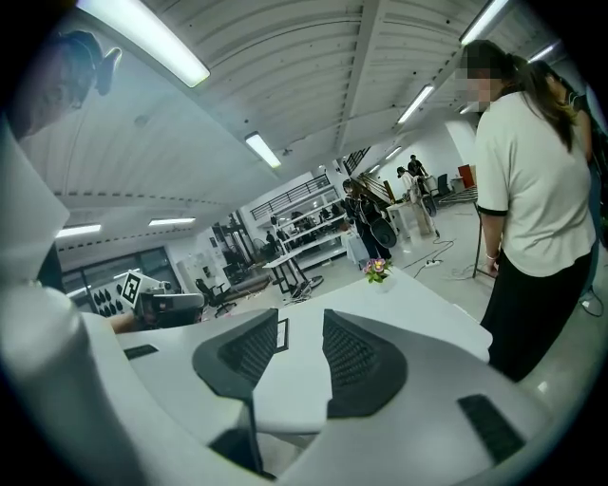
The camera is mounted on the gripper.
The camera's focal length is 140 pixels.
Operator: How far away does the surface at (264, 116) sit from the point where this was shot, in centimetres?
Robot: 168
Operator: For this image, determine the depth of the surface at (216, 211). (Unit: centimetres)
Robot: 409
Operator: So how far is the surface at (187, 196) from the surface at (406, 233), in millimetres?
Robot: 5090
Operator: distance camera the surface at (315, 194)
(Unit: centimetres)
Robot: 374
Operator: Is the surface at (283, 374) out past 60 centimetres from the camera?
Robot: No.
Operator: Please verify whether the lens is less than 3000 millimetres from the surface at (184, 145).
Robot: Yes.
